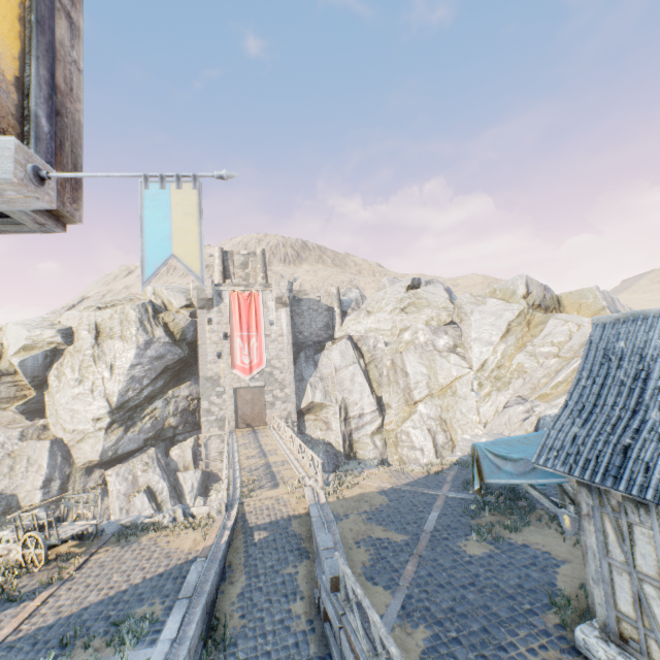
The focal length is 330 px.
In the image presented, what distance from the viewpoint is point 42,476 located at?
26078 millimetres

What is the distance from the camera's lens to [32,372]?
2984 centimetres

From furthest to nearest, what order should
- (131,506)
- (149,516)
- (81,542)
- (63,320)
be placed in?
(63,320)
(131,506)
(149,516)
(81,542)

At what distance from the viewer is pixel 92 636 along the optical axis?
748cm

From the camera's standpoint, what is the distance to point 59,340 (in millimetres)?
31094

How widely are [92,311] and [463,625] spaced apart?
37999 millimetres

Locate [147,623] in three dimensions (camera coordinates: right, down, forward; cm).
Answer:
(-422, 680, 764)

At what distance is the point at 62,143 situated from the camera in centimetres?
214

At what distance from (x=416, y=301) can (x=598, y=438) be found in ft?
107

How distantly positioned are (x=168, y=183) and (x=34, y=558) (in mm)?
15833

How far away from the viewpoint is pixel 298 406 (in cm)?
3438

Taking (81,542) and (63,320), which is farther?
(63,320)

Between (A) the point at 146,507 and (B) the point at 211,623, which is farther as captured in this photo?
(A) the point at 146,507

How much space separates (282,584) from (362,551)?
2.68 metres

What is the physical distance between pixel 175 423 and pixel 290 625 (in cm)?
2619

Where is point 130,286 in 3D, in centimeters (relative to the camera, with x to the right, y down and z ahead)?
(-4811, -1057, 7956)

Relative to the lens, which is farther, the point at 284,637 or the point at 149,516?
the point at 149,516

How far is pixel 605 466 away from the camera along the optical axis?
5789 mm

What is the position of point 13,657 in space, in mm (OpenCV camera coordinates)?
(-6888, 7135, 7191)

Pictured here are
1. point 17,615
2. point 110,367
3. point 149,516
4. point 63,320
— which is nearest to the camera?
point 17,615

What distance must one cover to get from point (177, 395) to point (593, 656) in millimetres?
32109

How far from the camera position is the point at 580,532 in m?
7.15

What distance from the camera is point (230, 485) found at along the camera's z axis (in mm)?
16578
